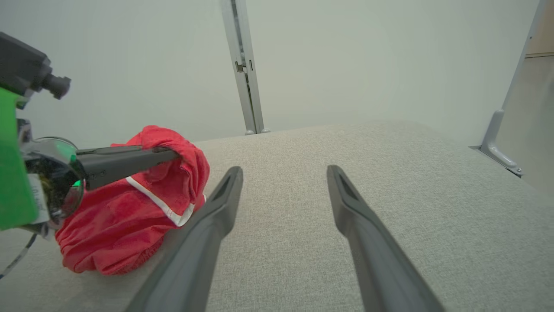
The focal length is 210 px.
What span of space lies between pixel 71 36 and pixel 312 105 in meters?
0.875

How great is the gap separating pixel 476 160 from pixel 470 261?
213mm

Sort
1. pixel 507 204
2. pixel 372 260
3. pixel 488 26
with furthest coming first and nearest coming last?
pixel 488 26, pixel 507 204, pixel 372 260

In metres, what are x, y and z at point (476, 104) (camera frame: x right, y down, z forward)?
(0.806, -0.206, 0.835)

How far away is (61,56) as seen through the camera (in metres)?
0.713

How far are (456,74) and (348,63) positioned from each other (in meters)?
0.416

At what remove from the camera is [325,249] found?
0.231 m

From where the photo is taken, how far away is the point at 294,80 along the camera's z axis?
783 millimetres

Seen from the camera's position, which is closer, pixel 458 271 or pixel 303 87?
pixel 458 271

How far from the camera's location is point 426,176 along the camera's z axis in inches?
12.31

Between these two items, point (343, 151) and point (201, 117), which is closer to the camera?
point (343, 151)

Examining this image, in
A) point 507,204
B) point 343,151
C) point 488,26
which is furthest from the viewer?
point 488,26

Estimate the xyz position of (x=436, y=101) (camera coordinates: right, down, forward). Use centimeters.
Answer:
(62.8, -21.4, 82.8)

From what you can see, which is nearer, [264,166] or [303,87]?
[264,166]

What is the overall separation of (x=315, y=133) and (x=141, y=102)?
0.704 meters

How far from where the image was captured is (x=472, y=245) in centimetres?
21.7

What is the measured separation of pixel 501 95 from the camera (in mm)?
816

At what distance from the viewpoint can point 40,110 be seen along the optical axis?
2.623 ft

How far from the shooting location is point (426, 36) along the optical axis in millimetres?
714

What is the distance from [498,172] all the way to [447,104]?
670mm

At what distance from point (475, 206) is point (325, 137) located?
0.265 meters

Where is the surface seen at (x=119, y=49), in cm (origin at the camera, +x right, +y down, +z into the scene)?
(-54.1, -36.6, 71.5)

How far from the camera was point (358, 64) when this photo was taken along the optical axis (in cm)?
75.9
